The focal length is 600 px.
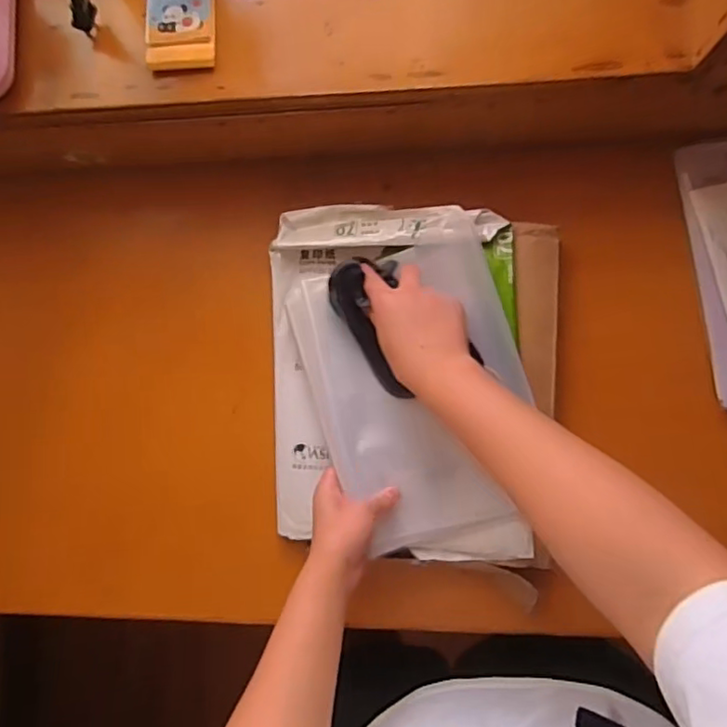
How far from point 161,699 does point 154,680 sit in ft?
0.145

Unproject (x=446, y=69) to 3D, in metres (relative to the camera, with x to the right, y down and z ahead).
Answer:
(0.072, -0.265, 0.538)

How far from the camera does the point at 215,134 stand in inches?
22.58

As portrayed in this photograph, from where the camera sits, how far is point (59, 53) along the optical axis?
57.9 cm

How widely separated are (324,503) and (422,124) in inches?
14.64

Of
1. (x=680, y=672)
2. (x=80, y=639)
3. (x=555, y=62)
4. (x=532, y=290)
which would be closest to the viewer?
(x=680, y=672)

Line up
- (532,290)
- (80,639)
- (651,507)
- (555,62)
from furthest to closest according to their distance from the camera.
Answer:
1. (80,639)
2. (532,290)
3. (555,62)
4. (651,507)

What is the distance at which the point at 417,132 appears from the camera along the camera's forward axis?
59.3 centimetres

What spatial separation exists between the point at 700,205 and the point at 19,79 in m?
0.685

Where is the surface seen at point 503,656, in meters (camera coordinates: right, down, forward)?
(0.163, 0.348, 0.738)

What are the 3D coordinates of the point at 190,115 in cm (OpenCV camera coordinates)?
(-16.6, -23.5, 55.2)

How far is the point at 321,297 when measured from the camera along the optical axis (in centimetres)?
60.9

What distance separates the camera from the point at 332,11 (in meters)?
0.545

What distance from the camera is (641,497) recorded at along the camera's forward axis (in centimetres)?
37.6

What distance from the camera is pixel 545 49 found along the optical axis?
1.760ft

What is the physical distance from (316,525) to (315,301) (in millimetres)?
219

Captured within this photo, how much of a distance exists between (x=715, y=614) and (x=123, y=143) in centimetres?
61.6

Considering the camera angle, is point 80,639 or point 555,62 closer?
point 555,62

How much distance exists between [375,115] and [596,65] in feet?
0.642

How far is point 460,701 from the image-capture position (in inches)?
19.92

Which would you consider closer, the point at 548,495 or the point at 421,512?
the point at 548,495

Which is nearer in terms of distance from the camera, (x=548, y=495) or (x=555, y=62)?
(x=548, y=495)

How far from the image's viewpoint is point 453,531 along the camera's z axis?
587 millimetres
